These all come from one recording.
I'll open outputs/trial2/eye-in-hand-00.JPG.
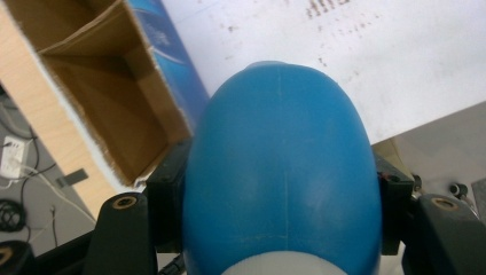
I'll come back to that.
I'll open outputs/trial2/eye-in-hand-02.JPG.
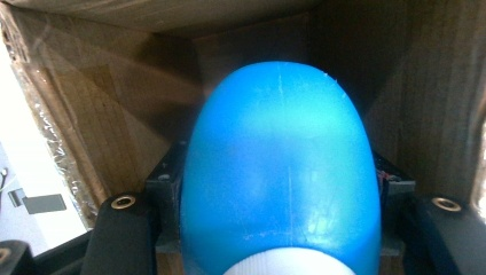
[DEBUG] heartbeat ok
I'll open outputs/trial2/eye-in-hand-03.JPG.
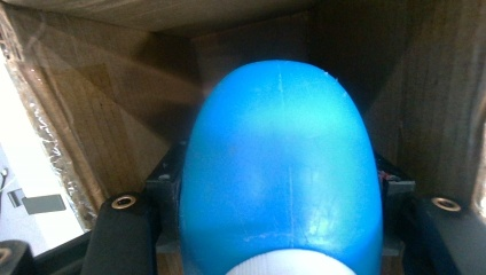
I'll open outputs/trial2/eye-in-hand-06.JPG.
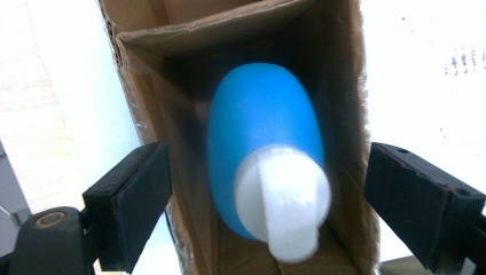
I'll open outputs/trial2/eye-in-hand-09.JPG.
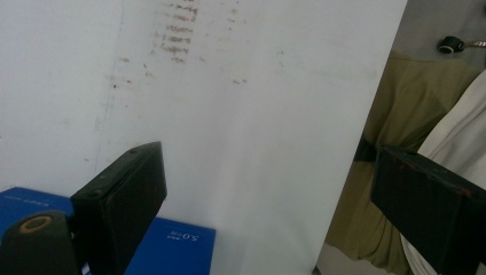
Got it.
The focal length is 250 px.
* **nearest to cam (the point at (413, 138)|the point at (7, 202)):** The point at (7, 202)
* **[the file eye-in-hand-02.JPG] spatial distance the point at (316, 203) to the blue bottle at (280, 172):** 1.2 centimetres
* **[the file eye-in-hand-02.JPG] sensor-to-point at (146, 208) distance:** 6.6 centimetres
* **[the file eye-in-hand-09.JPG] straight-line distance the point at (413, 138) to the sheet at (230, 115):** 32.9 centimetres
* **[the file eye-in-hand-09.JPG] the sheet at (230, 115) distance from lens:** 29.5 centimetres
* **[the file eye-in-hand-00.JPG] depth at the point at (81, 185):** 47.6 centimetres
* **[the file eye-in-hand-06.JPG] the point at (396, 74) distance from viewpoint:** 28.2 centimetres
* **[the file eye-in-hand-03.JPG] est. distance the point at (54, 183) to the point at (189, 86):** 21.1 centimetres
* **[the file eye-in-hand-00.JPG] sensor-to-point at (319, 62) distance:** 38.7 centimetres
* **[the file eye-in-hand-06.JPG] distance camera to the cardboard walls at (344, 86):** 14.7 centimetres
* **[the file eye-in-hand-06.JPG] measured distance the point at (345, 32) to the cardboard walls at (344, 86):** 3.0 centimetres
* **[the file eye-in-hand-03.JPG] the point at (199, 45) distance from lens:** 20.3 centimetres
